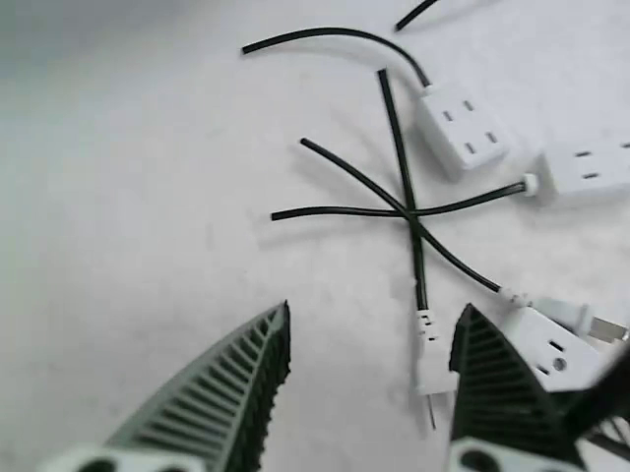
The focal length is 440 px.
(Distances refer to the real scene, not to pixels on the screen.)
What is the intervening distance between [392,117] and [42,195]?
0.207 metres

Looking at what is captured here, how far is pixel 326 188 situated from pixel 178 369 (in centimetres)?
12.2

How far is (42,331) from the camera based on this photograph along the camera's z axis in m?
0.240

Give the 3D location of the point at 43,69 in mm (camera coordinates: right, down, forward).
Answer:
(-176, -109, 289)

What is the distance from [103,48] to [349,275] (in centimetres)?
21.8

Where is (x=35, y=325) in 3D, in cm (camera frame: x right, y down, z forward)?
(-15.1, 4.8, 24.1)

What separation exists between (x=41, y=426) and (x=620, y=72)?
1.175 ft

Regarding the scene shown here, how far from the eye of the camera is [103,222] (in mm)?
254

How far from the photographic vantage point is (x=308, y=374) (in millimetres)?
217

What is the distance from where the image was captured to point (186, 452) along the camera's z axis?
0.256ft

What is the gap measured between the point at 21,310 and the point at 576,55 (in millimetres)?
338

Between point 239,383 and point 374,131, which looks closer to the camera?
point 239,383

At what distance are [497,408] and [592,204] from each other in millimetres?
178

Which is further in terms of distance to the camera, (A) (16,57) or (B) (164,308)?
(A) (16,57)

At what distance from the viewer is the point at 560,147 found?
217mm

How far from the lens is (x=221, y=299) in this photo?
233 mm

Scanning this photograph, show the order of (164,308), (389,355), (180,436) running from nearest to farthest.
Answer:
(180,436)
(389,355)
(164,308)

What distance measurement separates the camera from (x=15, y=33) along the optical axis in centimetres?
29.9

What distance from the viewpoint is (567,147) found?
8.50 inches

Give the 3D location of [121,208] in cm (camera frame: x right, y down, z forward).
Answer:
(-11.1, -1.6, 25.5)

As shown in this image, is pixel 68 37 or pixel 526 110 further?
pixel 68 37

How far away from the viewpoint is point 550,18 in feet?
0.842

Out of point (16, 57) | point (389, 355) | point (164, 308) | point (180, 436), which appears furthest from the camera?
point (16, 57)
